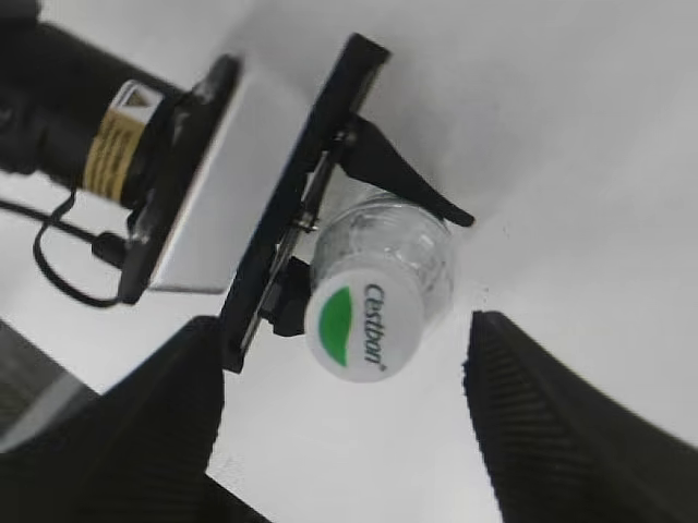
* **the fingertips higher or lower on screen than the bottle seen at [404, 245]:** Lower.
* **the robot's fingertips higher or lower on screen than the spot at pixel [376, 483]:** Higher.
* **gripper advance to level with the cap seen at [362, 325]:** 1.8 centimeters.
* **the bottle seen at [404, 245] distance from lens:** 19.4 centimeters.
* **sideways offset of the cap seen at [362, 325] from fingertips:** 0.5 centimeters to the right.
